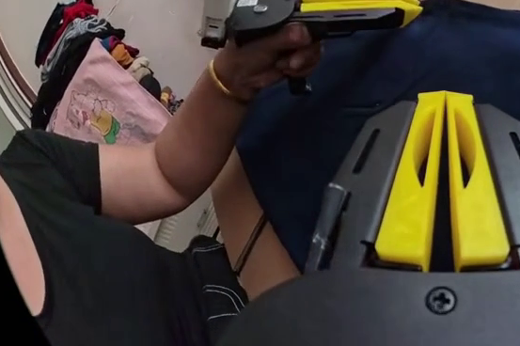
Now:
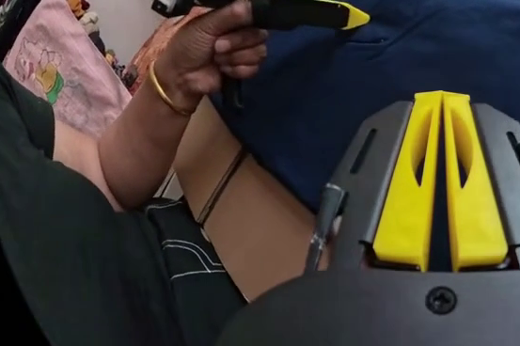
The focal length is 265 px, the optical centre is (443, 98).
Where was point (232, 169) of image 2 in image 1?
[258, 232]
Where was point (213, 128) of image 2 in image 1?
[244, 186]
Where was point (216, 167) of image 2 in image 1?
[246, 227]
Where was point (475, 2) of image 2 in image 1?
[483, 48]
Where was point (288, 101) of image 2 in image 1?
[296, 173]
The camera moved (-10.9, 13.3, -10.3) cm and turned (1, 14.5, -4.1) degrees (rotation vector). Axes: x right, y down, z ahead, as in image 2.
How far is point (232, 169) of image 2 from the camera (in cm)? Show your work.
Same point in image 1: (258, 232)
Lens distortion: too large to triangulate
Depth ≈ 46.3 cm
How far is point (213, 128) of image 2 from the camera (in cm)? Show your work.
Same point in image 1: (244, 186)
Lens distortion: too large to triangulate
Depth ≈ 53.6 cm
